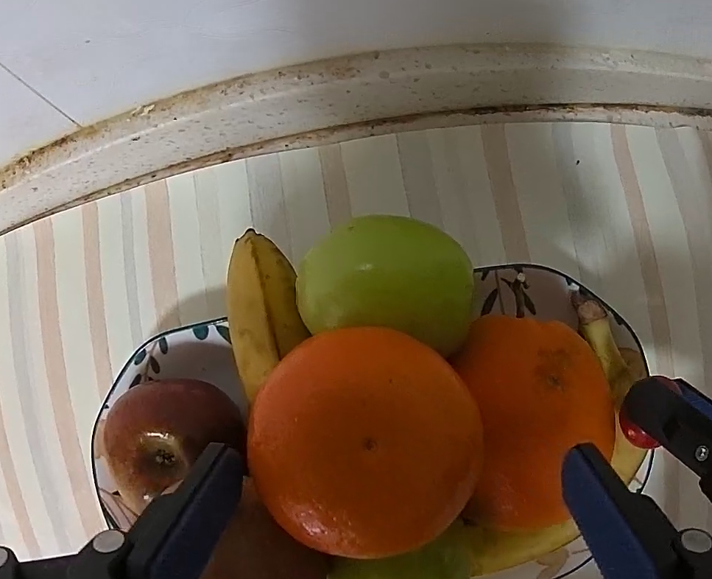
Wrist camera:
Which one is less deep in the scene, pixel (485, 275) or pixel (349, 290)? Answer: pixel (349, 290)
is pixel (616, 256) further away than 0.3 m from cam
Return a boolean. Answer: false
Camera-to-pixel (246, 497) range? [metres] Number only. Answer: 0.116
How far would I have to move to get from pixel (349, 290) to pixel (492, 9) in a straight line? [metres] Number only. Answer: 0.132
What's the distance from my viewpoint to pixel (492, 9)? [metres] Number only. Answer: 0.156
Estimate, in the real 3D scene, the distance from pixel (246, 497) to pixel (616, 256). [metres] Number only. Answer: 0.213
